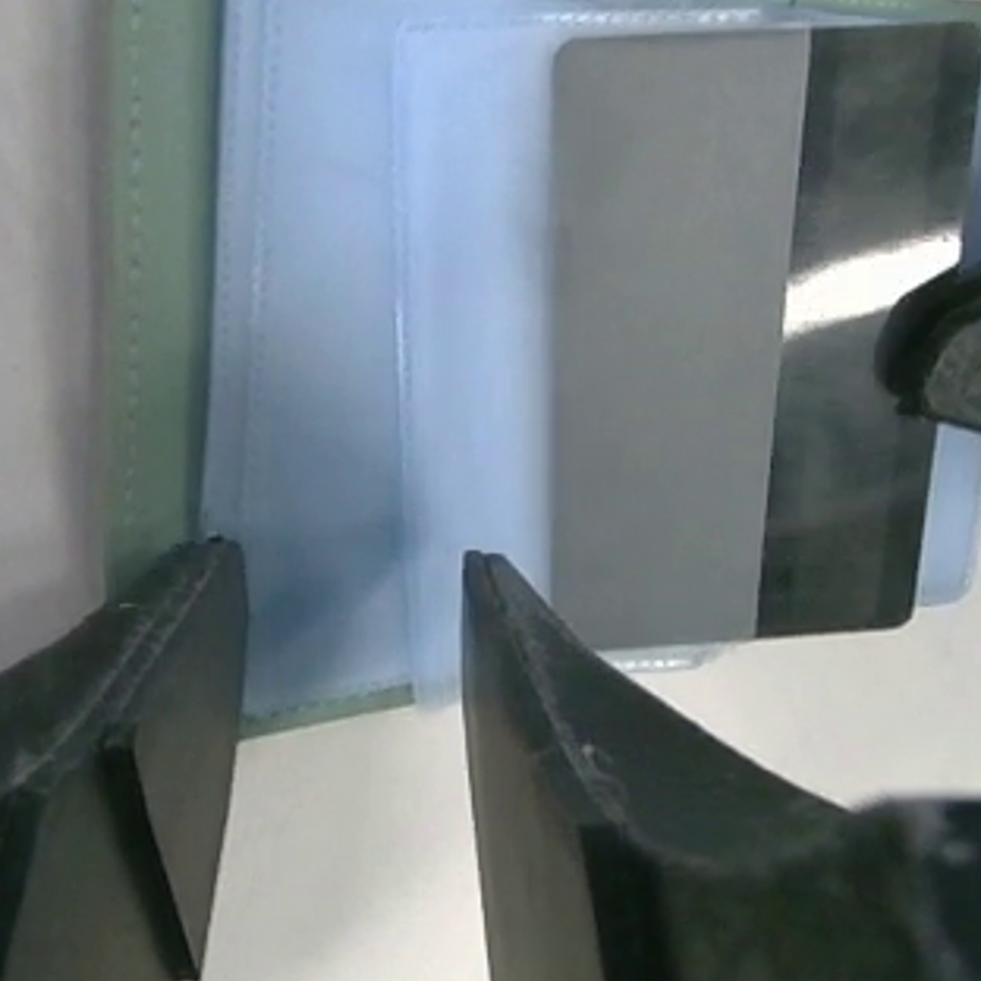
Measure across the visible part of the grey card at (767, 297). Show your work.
Real span ≈ 8.5 cm
Endpoints: (767, 33), (767, 633)
Apparent span = 633 − 33 = 600 px
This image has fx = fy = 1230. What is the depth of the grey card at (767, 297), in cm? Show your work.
Depth = focal length × real span ÷ apparent span = 1230 × 8.5 ÷ 600 = 17.4 cm
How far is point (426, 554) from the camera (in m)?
0.163
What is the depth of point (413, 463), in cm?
16.0
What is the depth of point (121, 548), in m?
0.149
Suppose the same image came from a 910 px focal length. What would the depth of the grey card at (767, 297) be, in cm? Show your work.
Depth = focal length × real span ÷ apparent span = 910 × 8.5 ÷ 600 = 12.9 cm
